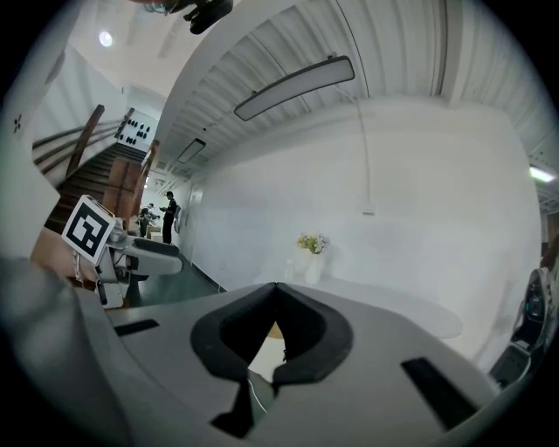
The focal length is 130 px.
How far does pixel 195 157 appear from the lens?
9.455 ft

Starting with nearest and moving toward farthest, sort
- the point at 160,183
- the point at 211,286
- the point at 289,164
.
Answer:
the point at 289,164 → the point at 211,286 → the point at 160,183

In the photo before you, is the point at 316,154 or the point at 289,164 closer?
the point at 316,154

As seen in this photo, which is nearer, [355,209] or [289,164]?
[355,209]

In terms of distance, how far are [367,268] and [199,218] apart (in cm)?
303.9

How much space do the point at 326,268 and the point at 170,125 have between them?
2.857m

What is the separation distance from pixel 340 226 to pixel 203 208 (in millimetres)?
2639

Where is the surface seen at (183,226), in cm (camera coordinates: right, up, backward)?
(-267.5, -19.2, -326.6)

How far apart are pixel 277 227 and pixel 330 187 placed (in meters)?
0.683

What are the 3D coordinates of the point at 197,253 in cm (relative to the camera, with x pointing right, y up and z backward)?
(-168.9, -71.2, -247.2)

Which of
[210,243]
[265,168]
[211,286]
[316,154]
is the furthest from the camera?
[210,243]

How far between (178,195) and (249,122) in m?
4.248

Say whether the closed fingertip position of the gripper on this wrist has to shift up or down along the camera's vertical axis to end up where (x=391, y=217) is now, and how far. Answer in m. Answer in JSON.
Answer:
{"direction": "up", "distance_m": 0.068}

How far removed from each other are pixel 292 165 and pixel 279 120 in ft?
2.855

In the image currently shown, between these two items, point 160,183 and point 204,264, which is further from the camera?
point 160,183

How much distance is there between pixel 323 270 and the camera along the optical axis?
1.061m

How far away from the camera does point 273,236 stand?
1.428 metres

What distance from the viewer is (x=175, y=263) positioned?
170mm

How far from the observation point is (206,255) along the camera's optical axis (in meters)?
2.239

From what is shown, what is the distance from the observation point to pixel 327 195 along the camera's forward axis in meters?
1.162

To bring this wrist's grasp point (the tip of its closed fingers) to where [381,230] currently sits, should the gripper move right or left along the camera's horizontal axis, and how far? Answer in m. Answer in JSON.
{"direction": "right", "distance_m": 0.795}

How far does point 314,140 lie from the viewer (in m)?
1.336

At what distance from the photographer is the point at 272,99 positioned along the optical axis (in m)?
0.985

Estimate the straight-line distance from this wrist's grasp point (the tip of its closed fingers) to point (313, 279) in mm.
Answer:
828

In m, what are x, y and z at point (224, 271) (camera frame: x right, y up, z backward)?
(-0.827, -0.785, -1.852)

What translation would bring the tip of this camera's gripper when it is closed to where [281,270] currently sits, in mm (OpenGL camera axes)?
(42, -465, -1191)

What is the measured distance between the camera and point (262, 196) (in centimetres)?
163.2
